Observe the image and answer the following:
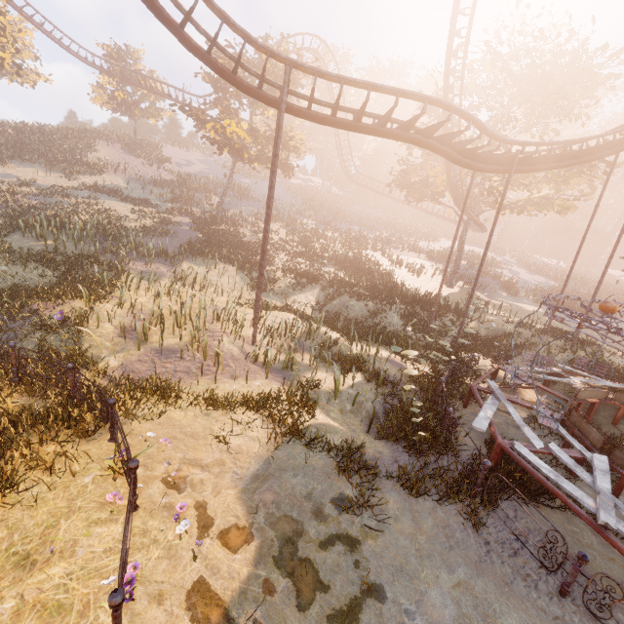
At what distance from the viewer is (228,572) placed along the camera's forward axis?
4.75 metres

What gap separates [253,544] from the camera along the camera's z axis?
5.23 m

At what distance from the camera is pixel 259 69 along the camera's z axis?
2606cm

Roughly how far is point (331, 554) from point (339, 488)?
1403 millimetres

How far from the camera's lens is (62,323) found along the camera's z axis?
1050 centimetres

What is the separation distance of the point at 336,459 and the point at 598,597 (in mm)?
4978

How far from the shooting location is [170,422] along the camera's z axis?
7.67 meters

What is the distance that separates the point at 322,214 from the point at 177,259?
30181mm

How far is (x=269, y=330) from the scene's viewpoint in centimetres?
1425

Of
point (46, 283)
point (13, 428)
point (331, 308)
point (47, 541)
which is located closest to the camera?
point (47, 541)

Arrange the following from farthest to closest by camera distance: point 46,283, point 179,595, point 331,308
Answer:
point 331,308, point 46,283, point 179,595

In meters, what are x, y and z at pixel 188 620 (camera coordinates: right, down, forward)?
(-1.63, 4.09, 4.13)

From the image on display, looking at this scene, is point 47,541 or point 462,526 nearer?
point 47,541

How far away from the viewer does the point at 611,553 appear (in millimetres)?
6660

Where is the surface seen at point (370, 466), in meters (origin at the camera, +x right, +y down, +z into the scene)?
(1.37, 3.65, 7.37)

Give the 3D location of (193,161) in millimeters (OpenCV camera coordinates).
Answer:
(-19981, -25408, 52625)

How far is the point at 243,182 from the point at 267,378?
46905mm

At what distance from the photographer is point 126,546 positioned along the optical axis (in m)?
4.49

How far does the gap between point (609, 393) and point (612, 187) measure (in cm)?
6438

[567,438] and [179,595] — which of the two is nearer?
[179,595]

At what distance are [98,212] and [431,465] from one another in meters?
28.7

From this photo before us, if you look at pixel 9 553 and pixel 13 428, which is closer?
pixel 9 553

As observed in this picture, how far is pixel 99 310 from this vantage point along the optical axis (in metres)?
11.7
